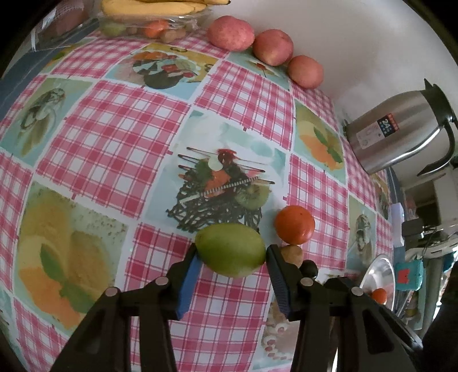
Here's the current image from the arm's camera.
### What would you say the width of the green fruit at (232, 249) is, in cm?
roughly 4.4 centimeters

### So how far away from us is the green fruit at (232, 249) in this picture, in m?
roughly 0.103 meters

